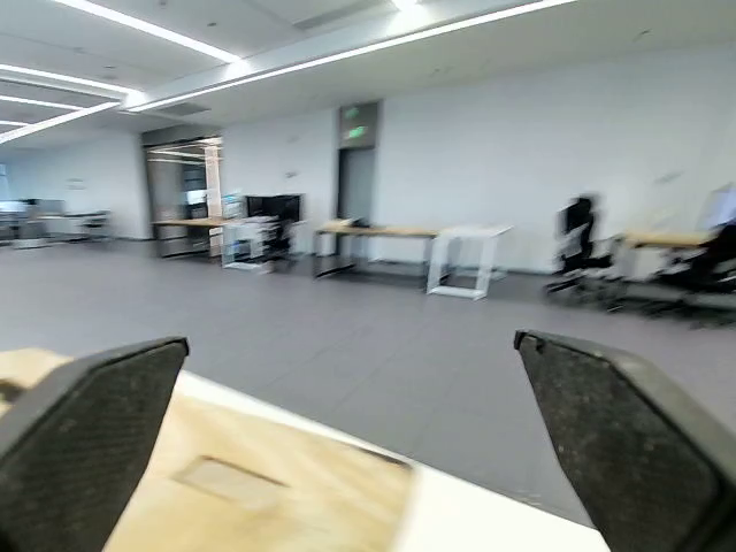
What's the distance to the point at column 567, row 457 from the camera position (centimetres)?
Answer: about 7.8 centimetres
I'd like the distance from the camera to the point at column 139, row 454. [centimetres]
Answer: about 7.4 centimetres
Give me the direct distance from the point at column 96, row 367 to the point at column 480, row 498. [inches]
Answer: about 14.3 inches
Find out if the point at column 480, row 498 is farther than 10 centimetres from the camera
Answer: yes
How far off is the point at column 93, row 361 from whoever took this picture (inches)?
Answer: about 2.6 inches
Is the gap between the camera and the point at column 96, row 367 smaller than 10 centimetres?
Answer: yes
